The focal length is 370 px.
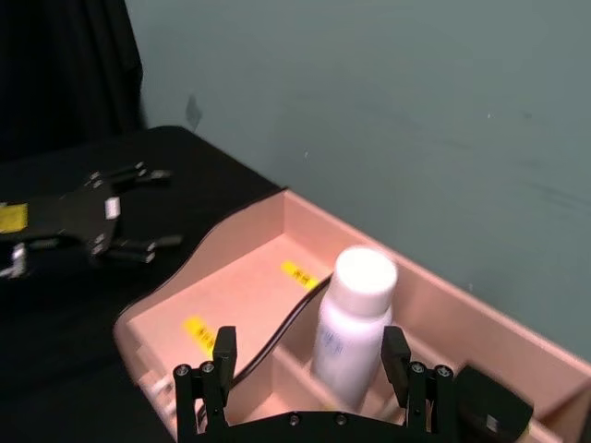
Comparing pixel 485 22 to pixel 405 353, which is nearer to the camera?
pixel 405 353

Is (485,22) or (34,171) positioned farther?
(34,171)

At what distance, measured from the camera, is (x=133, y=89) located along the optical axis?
2.999 feet

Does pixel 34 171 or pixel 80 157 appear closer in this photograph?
pixel 34 171

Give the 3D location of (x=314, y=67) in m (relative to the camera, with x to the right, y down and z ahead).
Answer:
(0.028, -0.206, 0.485)

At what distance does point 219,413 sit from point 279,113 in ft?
1.677

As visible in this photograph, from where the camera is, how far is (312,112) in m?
0.518

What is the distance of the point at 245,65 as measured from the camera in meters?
0.589

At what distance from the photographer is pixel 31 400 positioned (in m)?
0.319

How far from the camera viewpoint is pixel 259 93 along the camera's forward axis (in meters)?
0.591

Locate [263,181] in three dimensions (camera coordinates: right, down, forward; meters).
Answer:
(-0.053, -0.072, 0.649)

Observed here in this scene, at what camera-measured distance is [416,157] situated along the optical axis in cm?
42.4

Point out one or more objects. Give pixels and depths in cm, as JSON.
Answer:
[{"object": "bottle", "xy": [355, 314], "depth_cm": 20.0}]

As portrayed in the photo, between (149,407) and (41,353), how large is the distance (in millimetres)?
132

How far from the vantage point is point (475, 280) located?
43.0 cm

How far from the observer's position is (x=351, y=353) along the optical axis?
212mm

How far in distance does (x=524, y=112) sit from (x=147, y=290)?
43.4 cm

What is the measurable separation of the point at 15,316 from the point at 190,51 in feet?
1.756
